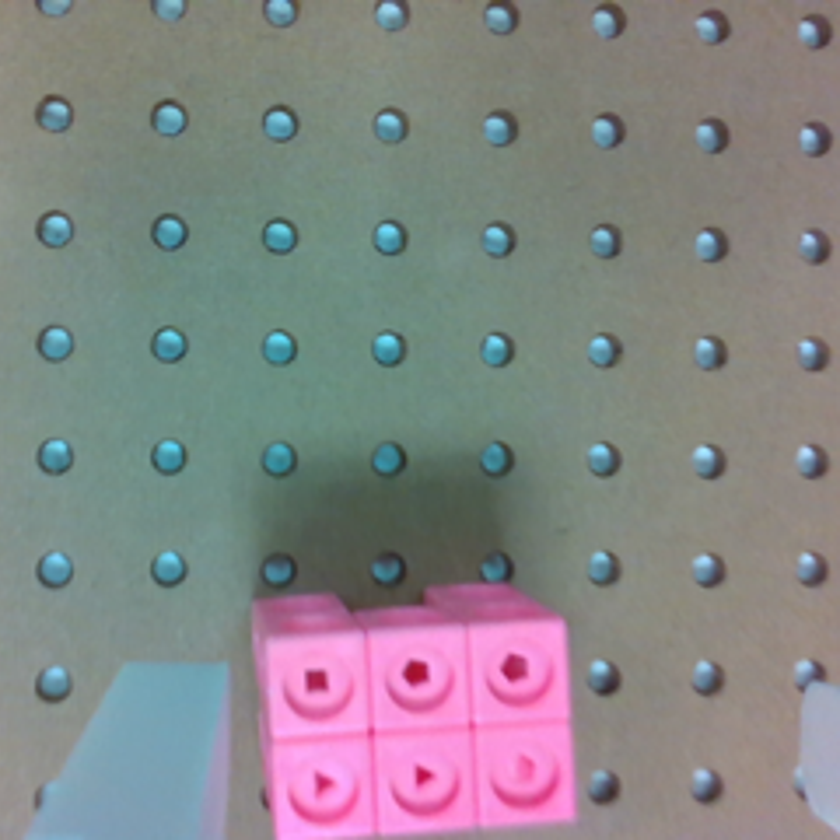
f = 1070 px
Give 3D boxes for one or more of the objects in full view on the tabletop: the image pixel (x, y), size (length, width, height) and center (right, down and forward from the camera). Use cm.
pink plastic block: [309, 663]; [2.2, 2.1, 4.1]; [-2.5, 4.9, 22.4] cm

